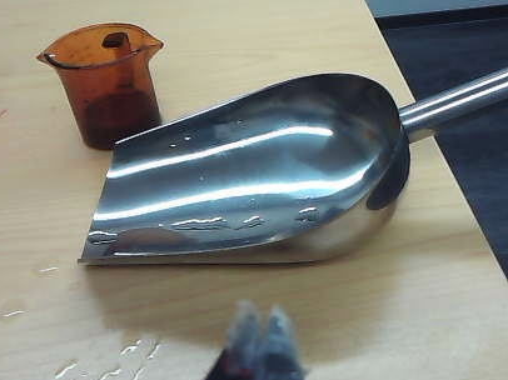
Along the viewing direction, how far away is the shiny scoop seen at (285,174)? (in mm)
298 millimetres
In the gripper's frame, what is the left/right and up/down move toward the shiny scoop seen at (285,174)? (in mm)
left: 11 millimetres, then down: 104 millimetres
